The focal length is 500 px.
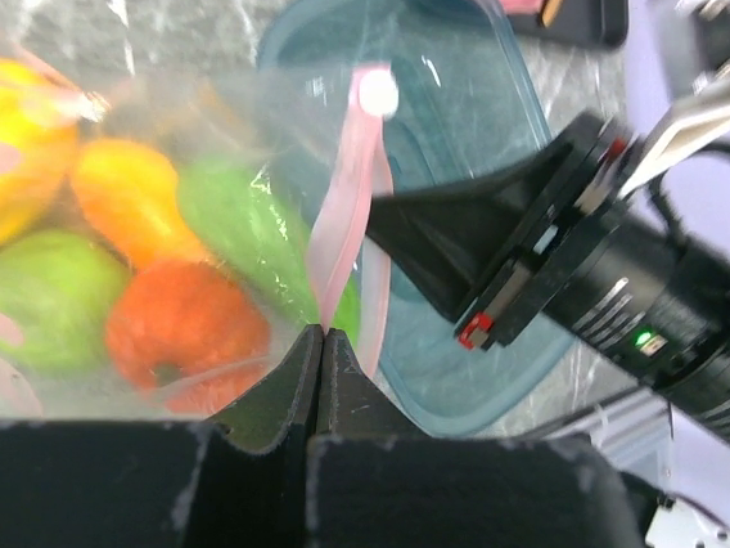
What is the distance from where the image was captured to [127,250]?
0.811 ft

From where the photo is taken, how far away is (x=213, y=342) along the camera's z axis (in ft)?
0.780

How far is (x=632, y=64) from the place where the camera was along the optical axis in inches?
26.35

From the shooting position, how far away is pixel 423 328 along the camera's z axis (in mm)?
487

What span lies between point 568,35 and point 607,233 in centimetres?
51.4

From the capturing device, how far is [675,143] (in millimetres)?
171

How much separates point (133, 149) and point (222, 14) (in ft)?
0.572

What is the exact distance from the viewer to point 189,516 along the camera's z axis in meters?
0.034

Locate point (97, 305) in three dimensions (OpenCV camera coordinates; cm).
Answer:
(-13.1, 1.5, 23.9)

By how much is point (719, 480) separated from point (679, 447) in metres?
0.058

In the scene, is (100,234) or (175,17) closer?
(100,234)

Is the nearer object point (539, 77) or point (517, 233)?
point (517, 233)

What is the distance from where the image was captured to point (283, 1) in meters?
0.406

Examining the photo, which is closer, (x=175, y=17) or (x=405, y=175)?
(x=175, y=17)

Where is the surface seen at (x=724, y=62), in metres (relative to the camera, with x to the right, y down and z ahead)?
(0.115, -0.068, 0.164)

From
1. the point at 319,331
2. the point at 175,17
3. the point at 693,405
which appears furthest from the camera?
the point at 175,17

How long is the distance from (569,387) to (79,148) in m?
0.568

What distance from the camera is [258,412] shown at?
0.272ft

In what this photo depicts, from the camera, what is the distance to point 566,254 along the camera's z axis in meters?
0.187

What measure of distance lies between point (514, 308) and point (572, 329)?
0.092 ft

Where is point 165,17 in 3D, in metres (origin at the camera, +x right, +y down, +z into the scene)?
(-0.144, -0.185, 0.358)

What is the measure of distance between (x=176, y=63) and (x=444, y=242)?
0.837 feet

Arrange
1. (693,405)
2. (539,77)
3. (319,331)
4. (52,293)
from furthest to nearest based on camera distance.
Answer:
(539,77)
(52,293)
(693,405)
(319,331)
